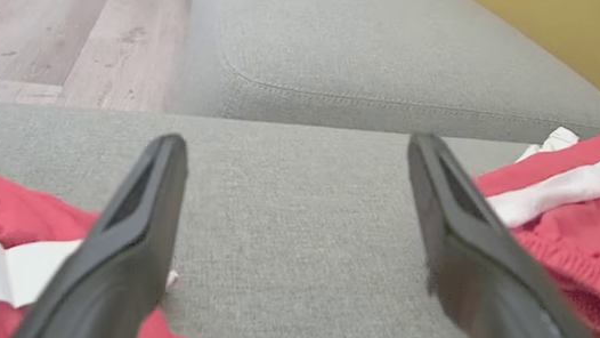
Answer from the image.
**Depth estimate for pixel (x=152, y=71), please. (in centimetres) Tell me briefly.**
The camera is 130.8 centimeters from pixel (x=152, y=71).

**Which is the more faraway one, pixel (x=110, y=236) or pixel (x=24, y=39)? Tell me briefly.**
Farther: pixel (x=24, y=39)

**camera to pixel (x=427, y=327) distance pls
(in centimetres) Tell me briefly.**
25.8 centimeters.

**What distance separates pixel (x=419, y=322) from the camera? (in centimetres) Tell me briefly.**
The depth is 26.0 centimeters.

